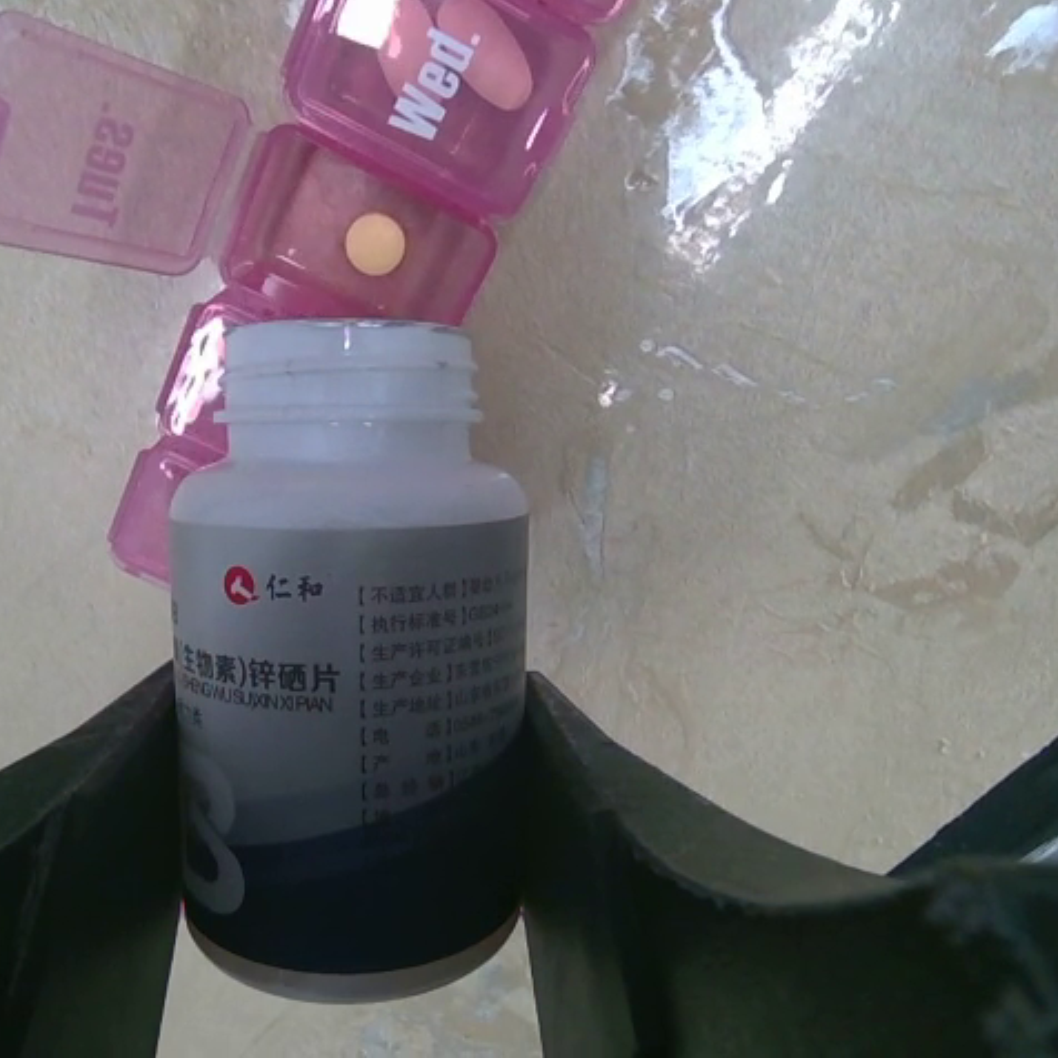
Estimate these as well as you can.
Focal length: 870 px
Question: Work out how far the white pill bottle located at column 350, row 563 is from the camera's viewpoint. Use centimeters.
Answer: 10.1 cm

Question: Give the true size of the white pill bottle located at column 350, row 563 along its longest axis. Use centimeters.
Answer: 8.5 cm

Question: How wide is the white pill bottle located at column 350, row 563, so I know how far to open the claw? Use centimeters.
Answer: 4.6 cm

